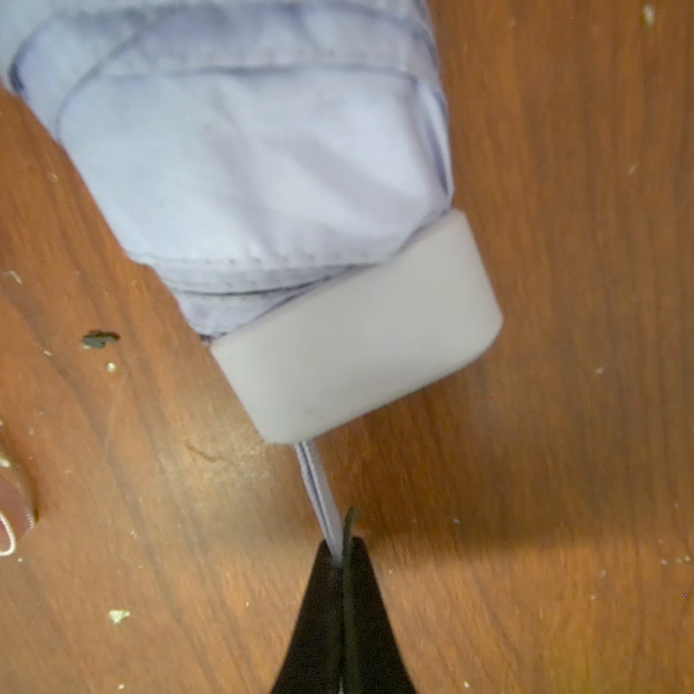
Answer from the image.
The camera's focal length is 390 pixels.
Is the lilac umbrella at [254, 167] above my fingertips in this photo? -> Yes.
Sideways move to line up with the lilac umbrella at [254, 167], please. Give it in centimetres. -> Looks like 1.4 centimetres left.
